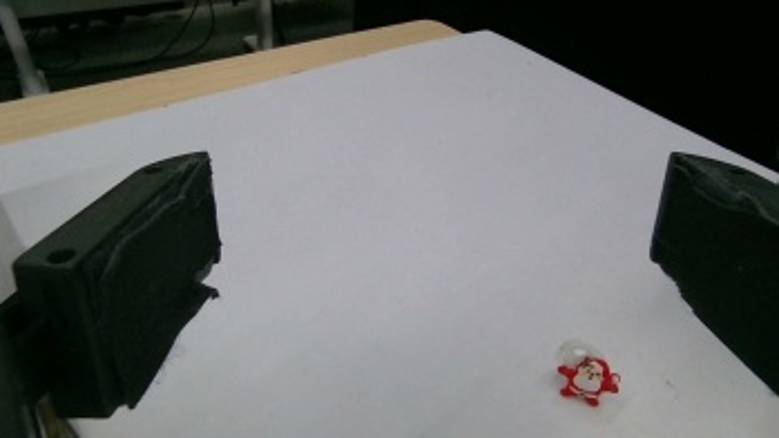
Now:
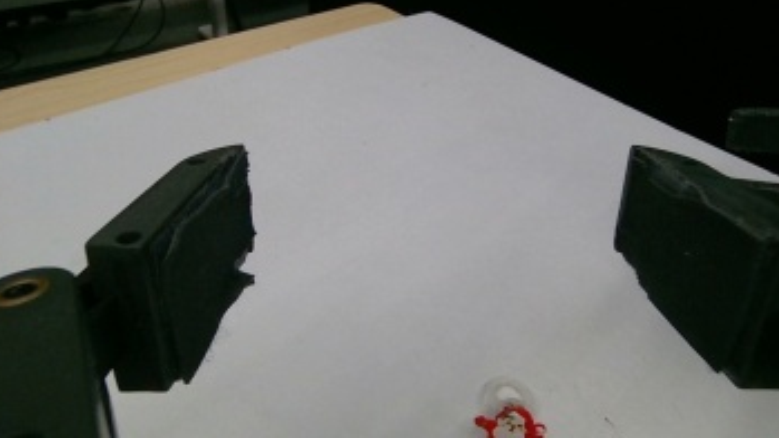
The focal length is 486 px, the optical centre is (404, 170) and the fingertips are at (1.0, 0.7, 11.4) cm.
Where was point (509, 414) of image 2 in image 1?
[589, 363]
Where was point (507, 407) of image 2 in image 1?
[588, 358]
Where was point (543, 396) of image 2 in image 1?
[611, 358]
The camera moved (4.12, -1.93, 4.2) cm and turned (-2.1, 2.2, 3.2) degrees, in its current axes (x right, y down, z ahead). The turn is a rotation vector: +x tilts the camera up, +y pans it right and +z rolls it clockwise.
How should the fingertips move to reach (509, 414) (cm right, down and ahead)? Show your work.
Same point in image 1: (589, 363)
Lens distortion: small
Corrected for the turn = (589, 363) rotated by (2.1, -2.2, -3.2) degrees = (575, 330)
Shift in y = 330 - 414 = -84 px
Pixels from centre = 330 - 170 = 160 px
Depth = (focal length · move down - pixels from centre · move ahead) / shift = (486 · (-1.93) - 160 · 4.2) / (-84) = (-937.98 - 672) / (-84) = -1609.98 / (-84) = 19.2 cm
Right of the camera = (x - centre x) · depth / focal length = (509 - 404) · 19.2 / 486 = 4.1 cm
Down from the camera = (y - centre y) · depth / focal length = (414 - 170) · 19.2 / 486 = 9.6 cm
From the fingertips = (right, down, depth) - fingertips = (4.1, 9.6, 19.2) - (1.0, 0.7, 11.4) = (3.1, 8.9, 7.8) cm
Would closing now pinch that exact spot? no
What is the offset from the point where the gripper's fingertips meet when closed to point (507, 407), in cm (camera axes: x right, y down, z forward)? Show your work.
Same point in image 1: (588, 358)
Lens distortion: small
Corrected for the turn = (588, 358) rotated by (2.1, -2.2, -3.2) degrees = (574, 326)
Shift in y = 326 - 407 = -81 px
Pixels from centre = 326 - 170 = 156 px
Depth = (focal length · move down - pixels from centre · move ahead) / shift = (486 · (-1.93) - 156 · 4.2) / (-81) = (-937.98 - 655.2) / (-81) = -1593.18 / (-81) = 19.7 cm
Right of the camera = (x - centre x) · depth / focal length = (507 - 404) · 19.7 / 486 = 4.2 cm
Down from the camera = (y - centre y) · depth / focal length = (407 - 170) · 19.7 / 486 = 9.6 cm
From the fingertips = (right, down, depth) - fingertips = (4.2, 9.6, 19.7) - (1.0, 0.7, 11.4) = (3.2, 8.9, 8.3) cm
Would closing now pinch that exact spot? no
